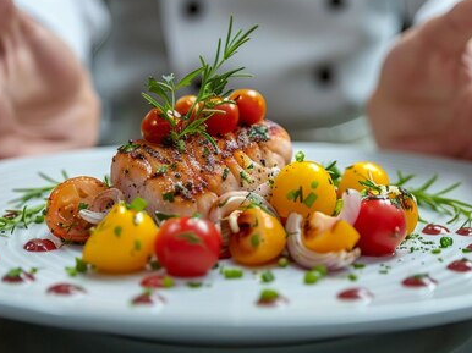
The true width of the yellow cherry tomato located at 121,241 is 0.035 meters.
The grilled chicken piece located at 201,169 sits 0.651 meters from the camera.
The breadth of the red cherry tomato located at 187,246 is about 0.029 meters.
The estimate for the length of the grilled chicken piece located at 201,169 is 0.093 meters.
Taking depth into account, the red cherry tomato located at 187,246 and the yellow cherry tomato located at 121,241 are 0.031 meters apart.
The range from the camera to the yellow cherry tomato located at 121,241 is 0.571 meters.
